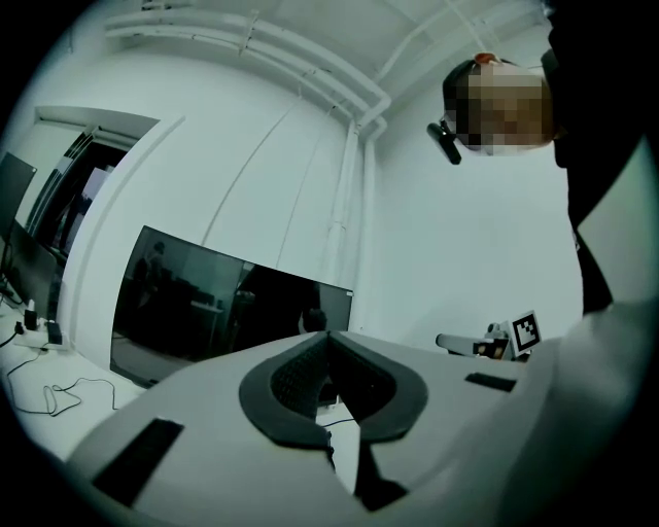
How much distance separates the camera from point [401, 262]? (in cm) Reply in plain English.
Point [401, 262] sits 91.4 cm from the camera.
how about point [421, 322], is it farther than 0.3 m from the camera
Yes.
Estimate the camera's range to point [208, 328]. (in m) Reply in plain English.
The distance between the lens and point [208, 328] is 0.278 m.
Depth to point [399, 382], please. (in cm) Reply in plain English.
Looking through the camera, point [399, 382] is about 5.0 cm away.
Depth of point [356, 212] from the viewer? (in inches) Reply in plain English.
From where the picture was taken, point [356, 212] is about 37.9 in away.
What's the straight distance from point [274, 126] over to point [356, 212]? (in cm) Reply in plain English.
The vector from point [274, 126] to point [356, 212] has a length of 76.2 cm.
